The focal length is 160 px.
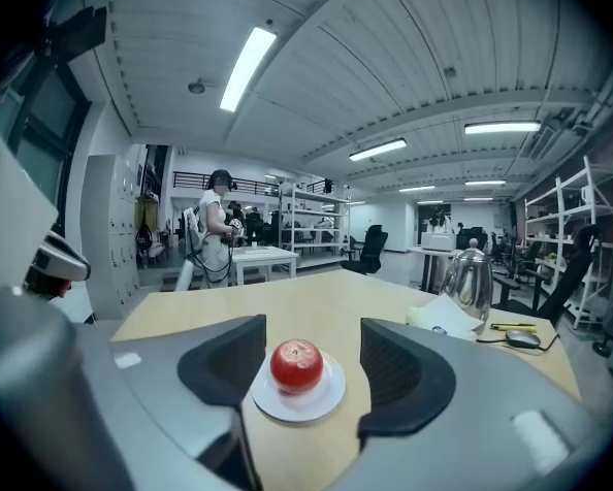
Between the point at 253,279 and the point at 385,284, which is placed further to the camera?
the point at 253,279

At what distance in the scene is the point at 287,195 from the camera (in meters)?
3.571

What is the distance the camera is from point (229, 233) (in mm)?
1294

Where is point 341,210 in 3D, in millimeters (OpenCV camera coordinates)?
(1032, -1040, 4531)

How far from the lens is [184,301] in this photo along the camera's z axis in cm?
45.4

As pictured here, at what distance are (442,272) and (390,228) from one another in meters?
2.928

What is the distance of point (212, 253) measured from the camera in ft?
3.920

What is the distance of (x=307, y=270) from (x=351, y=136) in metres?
3.036

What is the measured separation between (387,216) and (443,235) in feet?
10.980

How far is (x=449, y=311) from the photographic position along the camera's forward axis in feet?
0.757

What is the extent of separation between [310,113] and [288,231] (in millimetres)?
2585

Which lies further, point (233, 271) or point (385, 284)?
point (233, 271)

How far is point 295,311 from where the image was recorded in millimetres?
453

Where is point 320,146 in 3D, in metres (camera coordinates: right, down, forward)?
(0.291, -2.178, 3.090)

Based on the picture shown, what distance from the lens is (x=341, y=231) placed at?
4533 millimetres

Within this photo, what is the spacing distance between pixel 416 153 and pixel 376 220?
8.772ft

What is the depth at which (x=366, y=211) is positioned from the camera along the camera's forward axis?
17.401ft

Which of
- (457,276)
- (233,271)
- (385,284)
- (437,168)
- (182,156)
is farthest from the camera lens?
(182,156)

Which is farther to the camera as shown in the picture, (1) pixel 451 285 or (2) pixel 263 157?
(2) pixel 263 157

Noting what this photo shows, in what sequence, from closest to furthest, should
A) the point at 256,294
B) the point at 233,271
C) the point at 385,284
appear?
the point at 256,294
the point at 385,284
the point at 233,271

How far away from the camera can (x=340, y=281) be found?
28.64 inches

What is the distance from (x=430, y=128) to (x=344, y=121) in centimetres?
156.4

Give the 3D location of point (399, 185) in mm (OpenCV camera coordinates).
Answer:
(3163, -2063, 4592)
